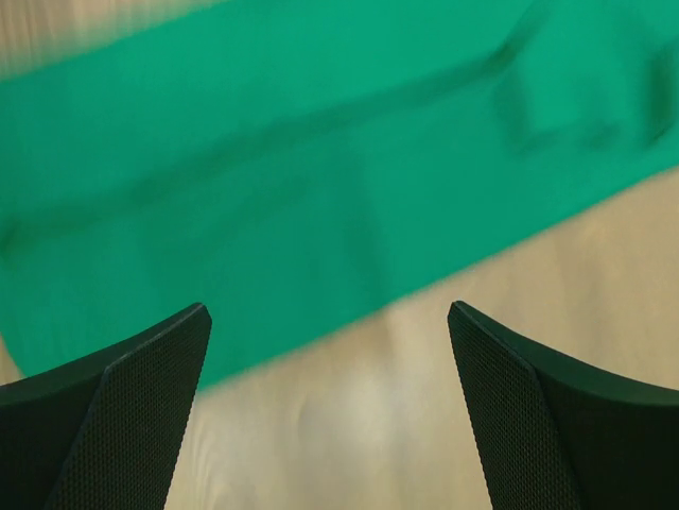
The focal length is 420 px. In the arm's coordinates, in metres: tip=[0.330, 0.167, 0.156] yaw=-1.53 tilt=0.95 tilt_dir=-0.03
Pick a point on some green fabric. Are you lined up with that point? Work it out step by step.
Green fabric: pixel (272, 162)
Where the gripper would land if lowered vertically: (316, 302)
Gap right in the image ≈ -0.029 m
Gap up in the image ≈ 0.094 m
Image right, in the arm's axes = (cos(yaw), sin(yaw)) = (cos(-1.53), sin(-1.53)) = (0.041, -0.999)
Image up, in the arm's axes = (-sin(yaw), cos(yaw)) = (0.999, 0.041)
Move = gap right · image right + gap up · image up = -0.029 · (0.041, -0.999) + 0.094 · (0.999, 0.041) = (0.093, 0.033) m
Target = tip + move = (0.330, 0.167) + (0.093, 0.033) = (0.423, 0.200) m
Distance to move = √(0.093² + 0.033²) = 0.099 m
Lined up (within 0.02 m)? 0.099 ≥ 0.02, so no
